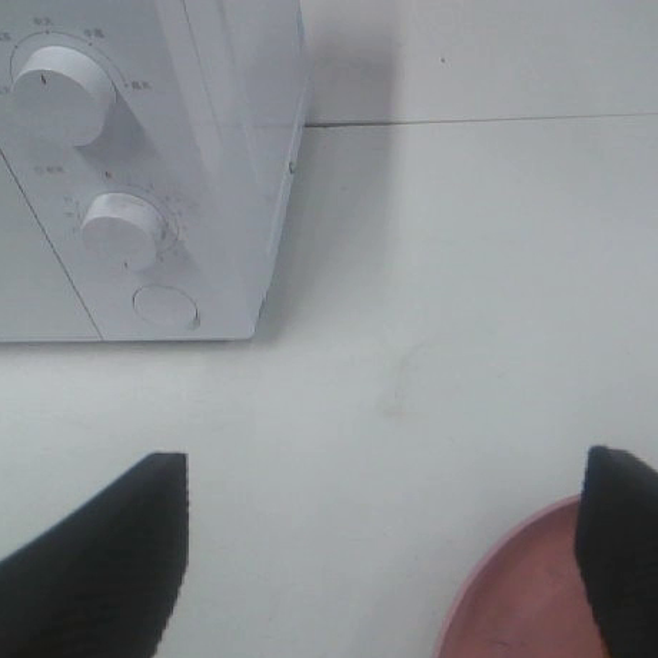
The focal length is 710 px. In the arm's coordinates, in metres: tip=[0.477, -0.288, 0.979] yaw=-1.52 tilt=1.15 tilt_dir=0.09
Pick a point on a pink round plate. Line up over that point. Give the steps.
Pink round plate: at (518, 628)
Going straight down, the gripper lands: below the image
Gap right in the image: about 0.048 m
Gap up in the image: about 0.060 m
Image right, in the arm's axes = (cos(yaw), sin(yaw)) = (cos(-1.52), sin(-1.52)) = (0.051, -0.999)
Image up, in the arm's axes = (-sin(yaw), cos(yaw)) = (0.999, 0.051)
Move = gap right * image right + gap up * image up = 0.048 * (0.051, -0.999) + 0.060 * (0.999, 0.051) = (0.062, -0.045) m
Target = tip + move = (0.477, -0.288) + (0.062, -0.045) = (0.539, -0.333) m
Length of the move = sqrt(0.062^2 + (-0.045)^2) = 0.077 m
Lined up before moving (within 0.02 m)? 0.077 >= 0.02, so no
